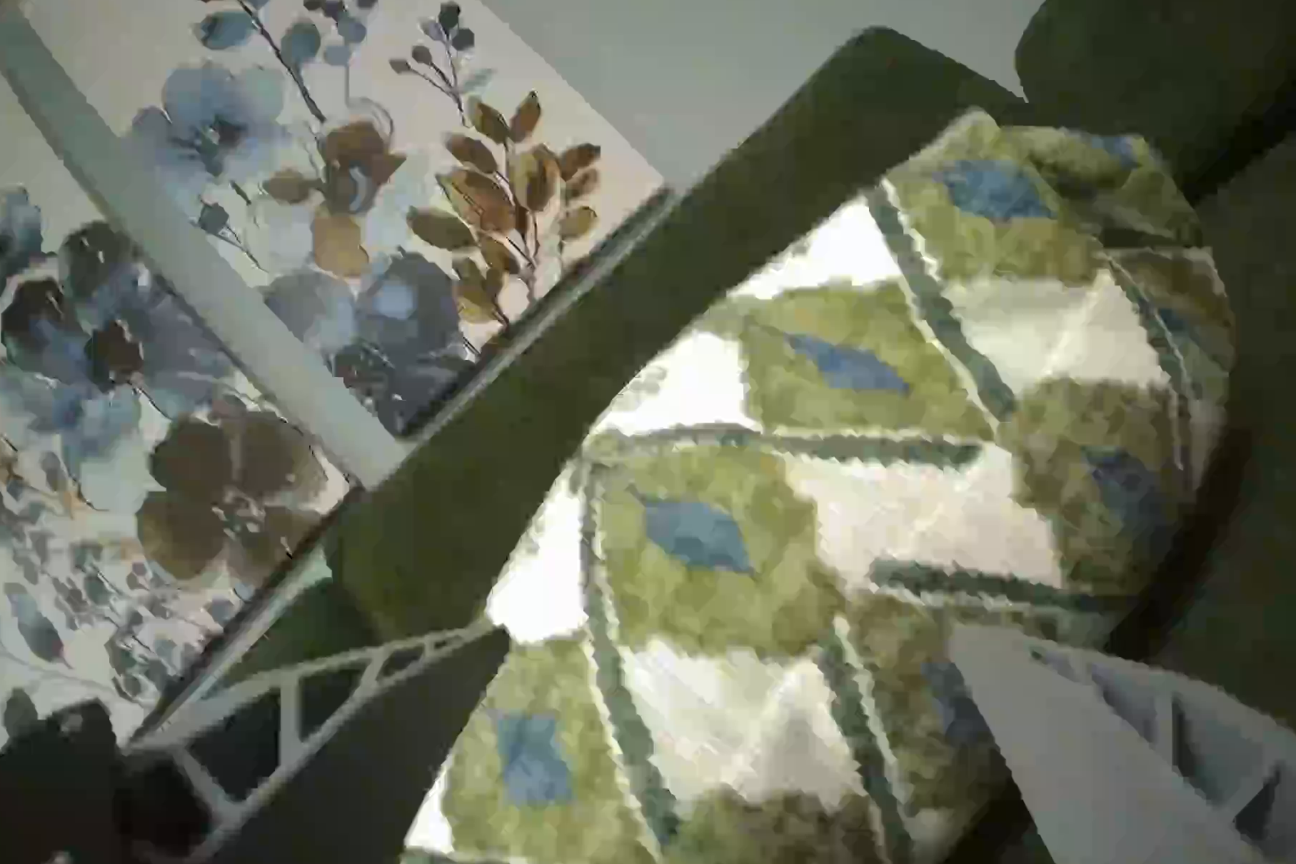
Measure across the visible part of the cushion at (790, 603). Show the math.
True size ≈ 18.8 cm
Endpoints: (587, 435), (1003, 779)
Apparent size = sqrt((1003 - 587)^2 + (779 - 435)^2) = 540 px
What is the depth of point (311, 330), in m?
1.036
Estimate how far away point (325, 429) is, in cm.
105.1
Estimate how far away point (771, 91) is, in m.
1.231
